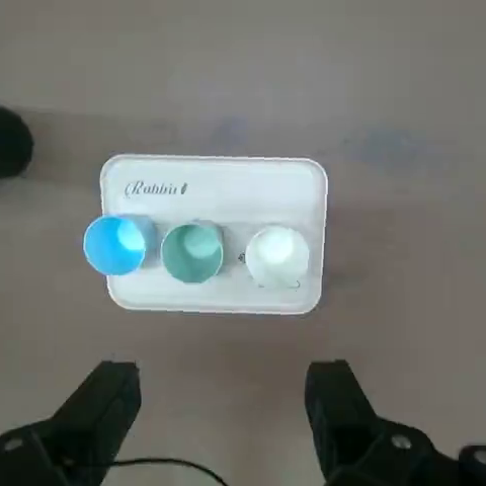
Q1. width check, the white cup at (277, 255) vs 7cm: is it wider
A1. yes

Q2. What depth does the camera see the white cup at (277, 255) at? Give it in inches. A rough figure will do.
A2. approx. 22in

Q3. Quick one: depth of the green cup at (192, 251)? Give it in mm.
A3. approx. 550mm

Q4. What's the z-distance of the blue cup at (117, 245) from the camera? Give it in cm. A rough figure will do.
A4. approx. 53cm

